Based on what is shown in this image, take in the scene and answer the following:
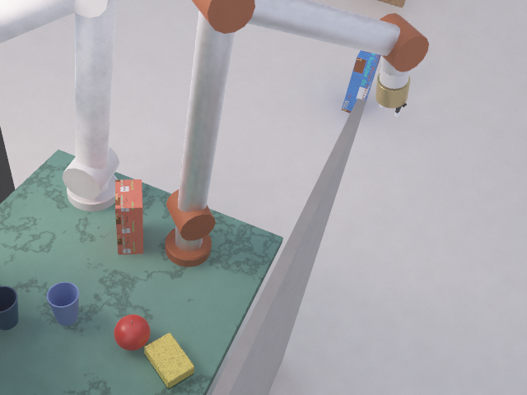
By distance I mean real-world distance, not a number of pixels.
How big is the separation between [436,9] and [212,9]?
3.577 meters

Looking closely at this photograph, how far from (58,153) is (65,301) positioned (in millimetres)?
548

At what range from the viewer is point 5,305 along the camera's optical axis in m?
1.311

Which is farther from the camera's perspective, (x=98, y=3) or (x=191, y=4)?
(x=191, y=4)

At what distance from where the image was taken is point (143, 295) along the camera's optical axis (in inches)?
55.53

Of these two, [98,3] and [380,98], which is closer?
[98,3]

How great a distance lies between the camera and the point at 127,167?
102.22 inches

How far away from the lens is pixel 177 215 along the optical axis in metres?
1.388

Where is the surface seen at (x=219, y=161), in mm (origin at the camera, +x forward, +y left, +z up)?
(2707, 206, 168)

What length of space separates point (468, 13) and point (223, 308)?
3.557 m

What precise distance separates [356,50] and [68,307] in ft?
9.125

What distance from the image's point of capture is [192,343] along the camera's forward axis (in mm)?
1337

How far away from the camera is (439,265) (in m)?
2.445

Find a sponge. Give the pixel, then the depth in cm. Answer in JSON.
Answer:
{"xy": [169, 360], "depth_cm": 126.1}

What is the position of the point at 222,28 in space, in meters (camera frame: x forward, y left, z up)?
(1.026, 0.072, 0.300)

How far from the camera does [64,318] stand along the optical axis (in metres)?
1.297

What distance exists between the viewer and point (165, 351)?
127.5 cm

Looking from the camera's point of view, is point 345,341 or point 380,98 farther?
point 345,341
